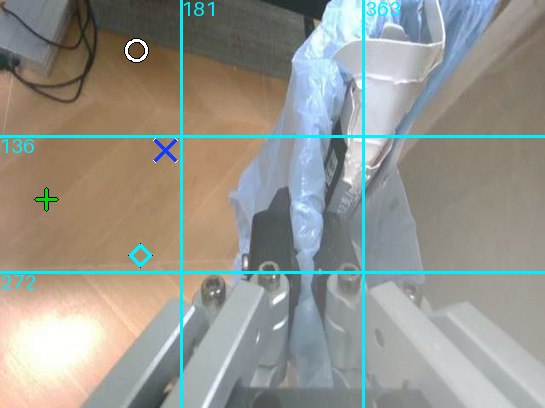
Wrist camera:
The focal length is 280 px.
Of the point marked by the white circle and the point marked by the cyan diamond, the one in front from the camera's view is the point marked by the cyan diamond.
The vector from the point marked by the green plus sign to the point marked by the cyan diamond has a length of 27.7 centimeters.
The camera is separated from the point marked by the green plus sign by 77.5 centimeters.
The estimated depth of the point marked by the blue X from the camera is 94.9 centimeters.
